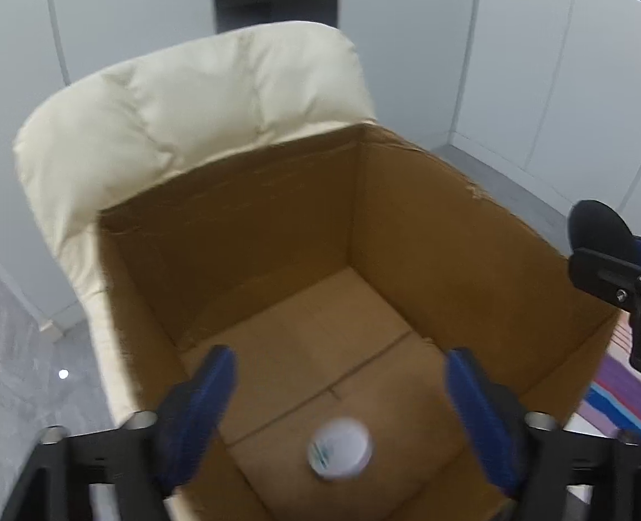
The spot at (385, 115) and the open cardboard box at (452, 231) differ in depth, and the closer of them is the open cardboard box at (452, 231).
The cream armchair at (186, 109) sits fifteen inches from the camera.
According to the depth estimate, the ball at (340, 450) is eleven inches from the camera.
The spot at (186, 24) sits twenty-four inches from the camera.
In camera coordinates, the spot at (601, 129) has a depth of thirty-five inches.
